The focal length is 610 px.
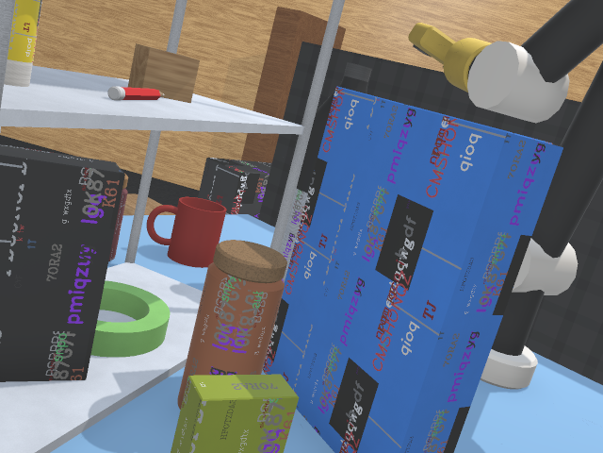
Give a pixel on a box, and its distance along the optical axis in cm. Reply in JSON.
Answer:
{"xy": [403, 271], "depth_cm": 44.5}

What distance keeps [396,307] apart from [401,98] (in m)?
0.651

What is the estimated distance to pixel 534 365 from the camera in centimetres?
71.2

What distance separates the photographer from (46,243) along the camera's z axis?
43.8 cm

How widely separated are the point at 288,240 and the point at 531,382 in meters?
0.346

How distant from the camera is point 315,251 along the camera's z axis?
0.539 m

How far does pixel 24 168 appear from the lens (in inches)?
16.33

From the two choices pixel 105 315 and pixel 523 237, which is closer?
pixel 523 237

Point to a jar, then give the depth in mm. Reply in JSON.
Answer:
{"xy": [236, 311], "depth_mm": 452}

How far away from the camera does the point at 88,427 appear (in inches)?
17.49

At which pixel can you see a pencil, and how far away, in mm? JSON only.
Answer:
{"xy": [133, 93], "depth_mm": 452}

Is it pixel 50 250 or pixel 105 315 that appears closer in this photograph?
pixel 50 250

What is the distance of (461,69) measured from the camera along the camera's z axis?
2.435 feet

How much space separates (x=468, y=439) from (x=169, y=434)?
28.4 centimetres

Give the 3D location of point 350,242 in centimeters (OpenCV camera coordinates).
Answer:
(4.0, 1.3, 50.0)

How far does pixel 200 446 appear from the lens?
0.384m

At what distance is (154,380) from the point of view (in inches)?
20.44

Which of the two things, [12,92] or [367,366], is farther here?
[367,366]

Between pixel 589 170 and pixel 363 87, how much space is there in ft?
0.863

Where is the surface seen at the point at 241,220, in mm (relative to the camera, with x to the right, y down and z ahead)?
(-113, -12, 1142)

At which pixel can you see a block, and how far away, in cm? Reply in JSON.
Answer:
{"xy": [164, 73], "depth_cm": 54.3}
